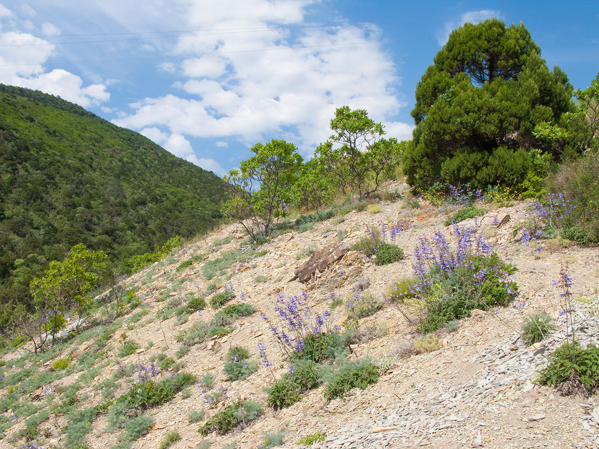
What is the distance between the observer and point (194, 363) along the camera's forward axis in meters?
6.30

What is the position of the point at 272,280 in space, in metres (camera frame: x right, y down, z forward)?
(-0.69, 1.47, 8.84)

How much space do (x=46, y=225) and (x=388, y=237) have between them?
4985cm

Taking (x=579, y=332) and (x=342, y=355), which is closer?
(x=579, y=332)

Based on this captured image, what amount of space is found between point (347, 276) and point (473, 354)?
3.67 meters

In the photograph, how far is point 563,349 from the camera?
9.27 ft

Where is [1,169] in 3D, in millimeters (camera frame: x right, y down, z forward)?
(-42384, -7819, 48062)

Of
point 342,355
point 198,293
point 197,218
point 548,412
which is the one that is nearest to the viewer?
point 548,412

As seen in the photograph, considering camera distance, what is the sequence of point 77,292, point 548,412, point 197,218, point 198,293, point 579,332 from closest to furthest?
point 548,412
point 579,332
point 198,293
point 77,292
point 197,218

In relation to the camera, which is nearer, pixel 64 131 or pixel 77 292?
pixel 77 292

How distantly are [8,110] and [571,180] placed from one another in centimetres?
8105

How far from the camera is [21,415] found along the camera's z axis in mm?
6887

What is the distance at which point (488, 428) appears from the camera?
8.30 ft

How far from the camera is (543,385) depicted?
2.75 m

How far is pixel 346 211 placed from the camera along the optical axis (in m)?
11.8

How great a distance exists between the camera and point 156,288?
12.1 m

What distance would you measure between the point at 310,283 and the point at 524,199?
5444mm

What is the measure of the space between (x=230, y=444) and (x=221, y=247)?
10921mm

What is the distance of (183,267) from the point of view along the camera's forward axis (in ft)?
43.6

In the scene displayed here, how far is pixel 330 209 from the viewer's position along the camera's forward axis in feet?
45.7

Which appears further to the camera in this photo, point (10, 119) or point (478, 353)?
point (10, 119)

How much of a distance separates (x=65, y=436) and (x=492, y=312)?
692 centimetres

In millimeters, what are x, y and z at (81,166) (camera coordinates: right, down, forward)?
(-37259, -9872, 57844)
